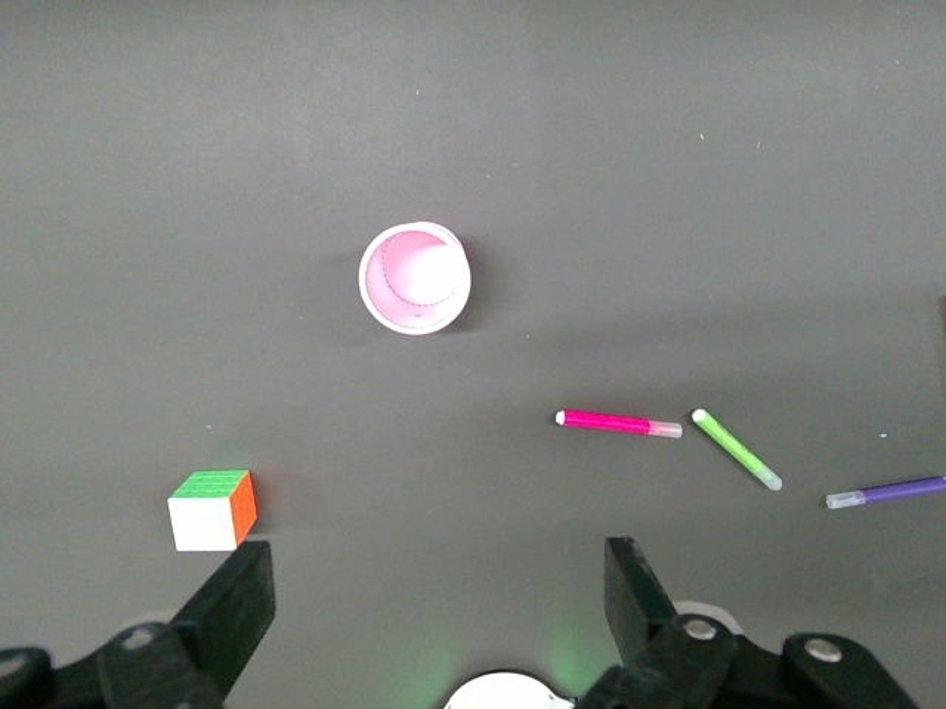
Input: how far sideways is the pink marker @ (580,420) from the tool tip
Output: right 0.116 meters
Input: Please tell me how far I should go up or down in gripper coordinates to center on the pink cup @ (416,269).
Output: up 0.116 meters
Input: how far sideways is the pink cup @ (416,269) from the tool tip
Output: left 0.050 meters
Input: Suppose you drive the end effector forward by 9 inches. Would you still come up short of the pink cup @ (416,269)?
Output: yes
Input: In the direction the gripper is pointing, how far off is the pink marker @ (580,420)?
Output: 0.428 meters
